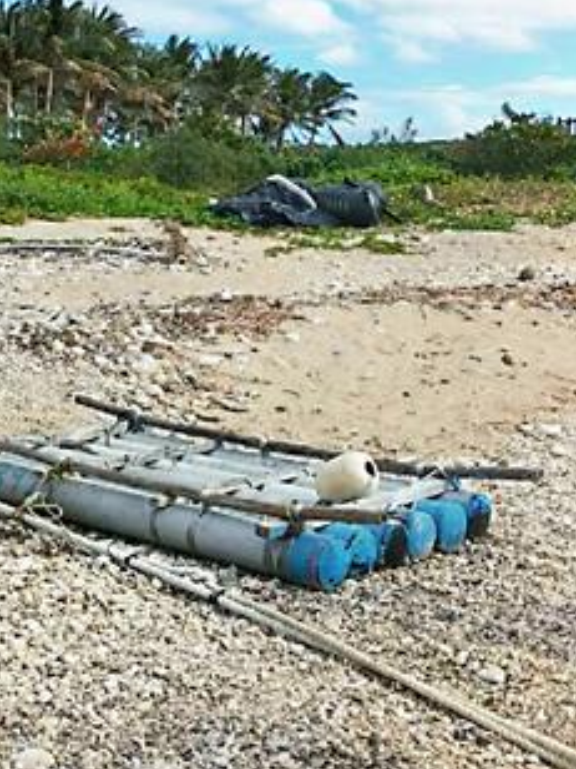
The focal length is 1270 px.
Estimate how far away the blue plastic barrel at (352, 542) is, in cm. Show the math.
Edges: (325, 532), (376, 532)
Actual size ≈ 18.6 cm
Size in pixels = 376 - 325 = 51 px
Distance from the camera = focal length · actual size / size in pixels = 1270 · 18.6 / 51 = 463.2 cm
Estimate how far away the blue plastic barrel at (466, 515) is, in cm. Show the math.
Edges: (432, 503), (492, 503)
Actual size ≈ 24.3 cm
Size in pixels = 492 - 432 = 60 px
Distance from the camera = focal length · actual size / size in pixels = 1270 · 24.3 / 60 = 514.4 cm
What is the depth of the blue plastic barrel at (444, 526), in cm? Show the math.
Edges: (441, 498), (441, 552)
Actual size ≈ 21.0 cm
Size in pixels = 552 - 498 = 54 px
Distance from the camera = focal length · actual size / size in pixels = 1270 · 21.0 / 54 = 493.9 cm
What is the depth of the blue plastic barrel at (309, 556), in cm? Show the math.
Edges: (277, 560), (351, 560)
Actual size ≈ 25.7 cm
Size in pixels = 351 - 277 = 74 px
Distance from the camera = focal length · actual size / size in pixels = 1270 · 25.7 / 74 = 441.1 cm
